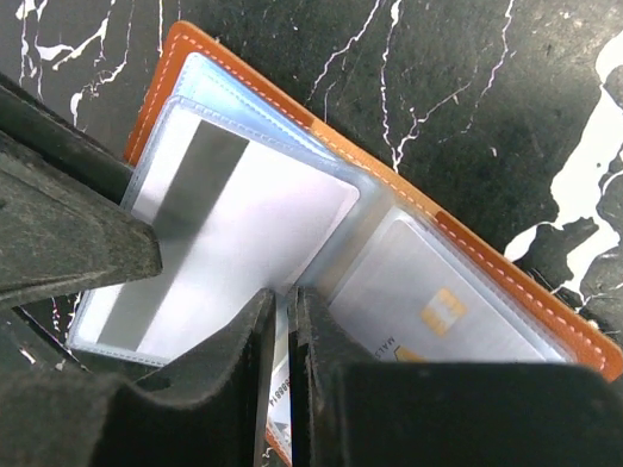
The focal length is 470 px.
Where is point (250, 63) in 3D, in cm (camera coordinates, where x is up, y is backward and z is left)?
(5.3, -14.6, 1.9)

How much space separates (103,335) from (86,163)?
5.6cm

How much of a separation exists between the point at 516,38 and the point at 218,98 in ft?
0.252

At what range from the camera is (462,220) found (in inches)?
4.99

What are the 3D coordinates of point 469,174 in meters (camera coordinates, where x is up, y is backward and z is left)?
(0.015, -0.123, -0.042)

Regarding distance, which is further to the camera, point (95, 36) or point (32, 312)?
point (32, 312)

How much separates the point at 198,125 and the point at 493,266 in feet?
0.265

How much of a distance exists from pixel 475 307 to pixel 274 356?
6.3 cm

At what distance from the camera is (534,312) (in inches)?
4.43

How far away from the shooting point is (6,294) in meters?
0.095

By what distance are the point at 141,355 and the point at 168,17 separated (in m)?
0.112

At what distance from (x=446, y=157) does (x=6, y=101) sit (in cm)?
10.9

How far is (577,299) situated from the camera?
11.8 centimetres

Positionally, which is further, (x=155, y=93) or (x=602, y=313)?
(x=155, y=93)

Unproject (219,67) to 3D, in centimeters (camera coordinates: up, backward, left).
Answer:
(4.8, -13.5, 2.6)

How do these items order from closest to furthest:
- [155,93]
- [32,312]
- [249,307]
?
[249,307]
[155,93]
[32,312]

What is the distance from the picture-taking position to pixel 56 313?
221 millimetres

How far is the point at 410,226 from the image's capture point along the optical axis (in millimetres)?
118

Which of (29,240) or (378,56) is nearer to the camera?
(29,240)

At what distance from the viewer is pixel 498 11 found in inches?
4.44

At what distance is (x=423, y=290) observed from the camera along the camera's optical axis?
116mm

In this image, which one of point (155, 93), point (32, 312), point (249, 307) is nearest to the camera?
point (249, 307)

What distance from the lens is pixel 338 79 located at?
0.440ft
